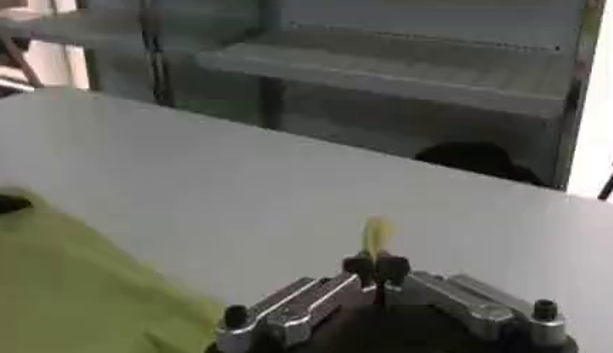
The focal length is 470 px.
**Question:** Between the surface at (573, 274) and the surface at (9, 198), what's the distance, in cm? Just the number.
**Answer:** 47.3

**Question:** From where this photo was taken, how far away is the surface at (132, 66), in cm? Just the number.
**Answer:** 191.1

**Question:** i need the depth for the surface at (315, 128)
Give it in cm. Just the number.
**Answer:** 152.8

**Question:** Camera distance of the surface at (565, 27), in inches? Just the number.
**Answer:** 41.3

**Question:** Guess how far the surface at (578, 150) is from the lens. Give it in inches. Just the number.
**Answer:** 45.5

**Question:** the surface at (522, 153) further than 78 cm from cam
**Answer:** Yes.

